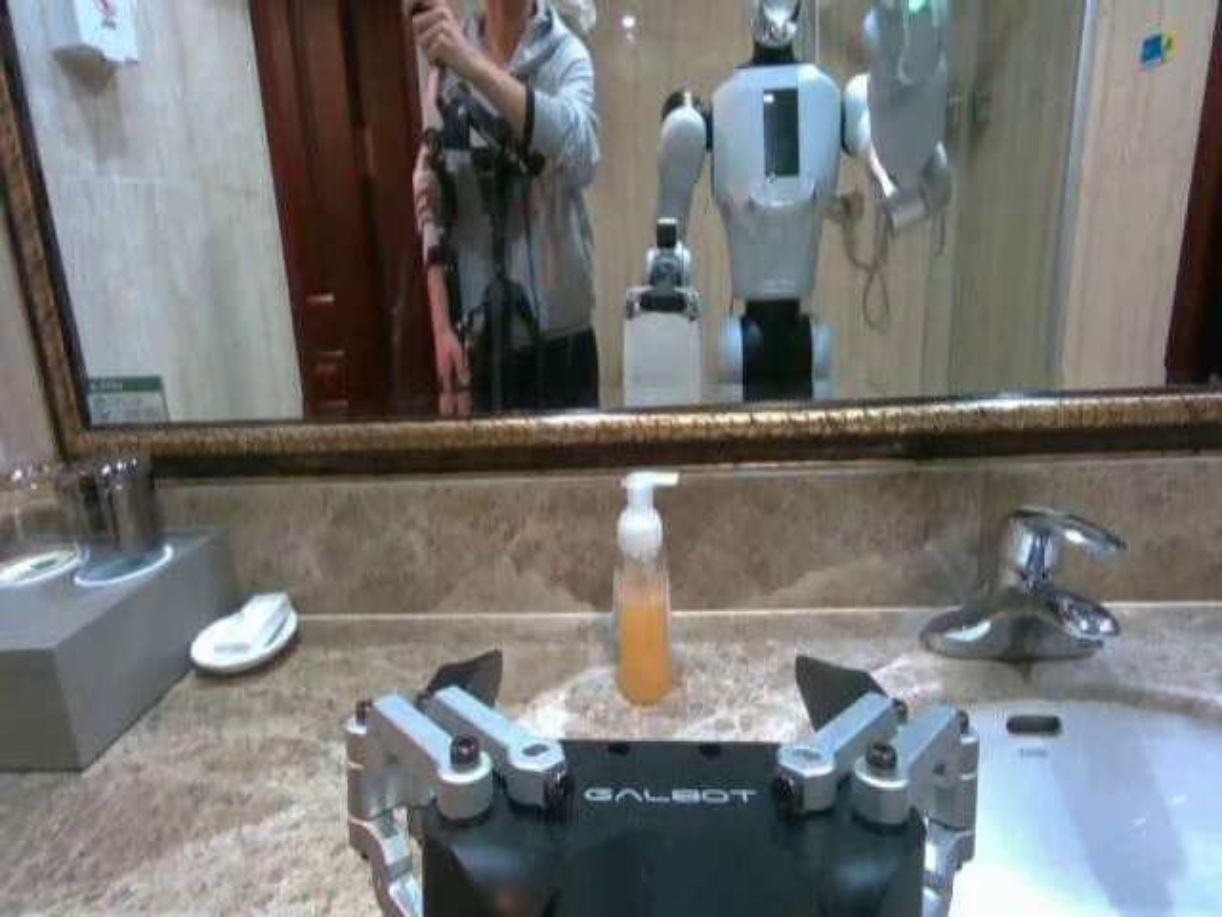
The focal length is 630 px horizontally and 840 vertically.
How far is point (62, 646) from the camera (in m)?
0.446
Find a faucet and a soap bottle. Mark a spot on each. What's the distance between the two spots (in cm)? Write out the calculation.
Faucet: pixel (1020, 619), depth ~ 50.7 cm
Soap bottle: pixel (642, 583), depth ~ 49.4 cm
Offset in the image plane ~ 31.0 cm
Depth offset = 50.7 - 49.4 = 1.3 cm
Straight-line distance = sqrt(offset in the image plane**2 + depth offset**2) = sqrt(31.0**2 + 1.3**2) = 31.0 cm
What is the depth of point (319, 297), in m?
1.734
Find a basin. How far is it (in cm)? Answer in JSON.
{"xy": [1100, 793], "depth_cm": 39.4}
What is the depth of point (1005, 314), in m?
2.207
